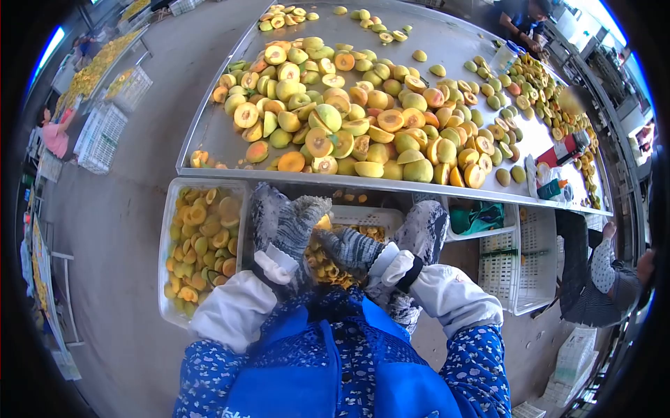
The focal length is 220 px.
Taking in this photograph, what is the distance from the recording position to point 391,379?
0.492 ft

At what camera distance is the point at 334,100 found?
18.59 inches

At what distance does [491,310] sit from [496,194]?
360 millimetres

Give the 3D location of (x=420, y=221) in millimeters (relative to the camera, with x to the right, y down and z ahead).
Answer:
(169, 43, 420)

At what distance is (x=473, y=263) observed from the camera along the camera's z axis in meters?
0.857

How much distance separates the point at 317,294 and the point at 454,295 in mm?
316

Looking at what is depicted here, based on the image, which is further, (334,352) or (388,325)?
(388,325)

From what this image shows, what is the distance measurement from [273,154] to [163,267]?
0.621m

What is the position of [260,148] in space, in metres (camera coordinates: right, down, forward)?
(-0.193, -0.130, 0.497)

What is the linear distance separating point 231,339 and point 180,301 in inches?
24.83

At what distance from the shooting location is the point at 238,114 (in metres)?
0.483

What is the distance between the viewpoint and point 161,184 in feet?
3.566

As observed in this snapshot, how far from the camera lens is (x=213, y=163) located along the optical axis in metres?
0.520

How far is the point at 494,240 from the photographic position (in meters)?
0.776

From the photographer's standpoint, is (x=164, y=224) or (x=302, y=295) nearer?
(x=302, y=295)

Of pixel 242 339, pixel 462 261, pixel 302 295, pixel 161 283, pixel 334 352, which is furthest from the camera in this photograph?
pixel 462 261

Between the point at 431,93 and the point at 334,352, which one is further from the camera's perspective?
the point at 431,93

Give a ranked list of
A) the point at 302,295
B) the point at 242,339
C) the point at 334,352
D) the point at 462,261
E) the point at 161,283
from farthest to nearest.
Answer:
the point at 462,261 > the point at 161,283 > the point at 302,295 > the point at 242,339 > the point at 334,352

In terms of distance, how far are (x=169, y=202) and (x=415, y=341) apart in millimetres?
1168

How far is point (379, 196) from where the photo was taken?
3.013 feet

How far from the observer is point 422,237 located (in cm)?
41.3

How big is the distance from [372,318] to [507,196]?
1.653ft

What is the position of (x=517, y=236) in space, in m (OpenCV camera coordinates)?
(0.687, 0.137, 0.602)
